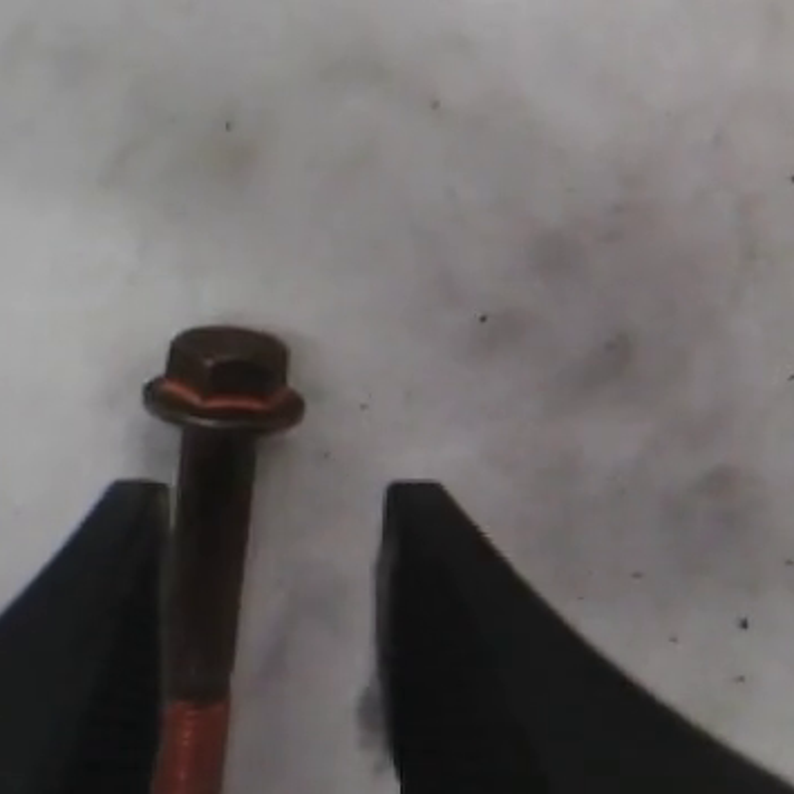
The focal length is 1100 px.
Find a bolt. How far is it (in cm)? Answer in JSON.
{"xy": [220, 515], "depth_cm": 13.5}
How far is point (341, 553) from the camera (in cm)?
14.7
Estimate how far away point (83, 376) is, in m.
0.139
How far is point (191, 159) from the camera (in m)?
0.138
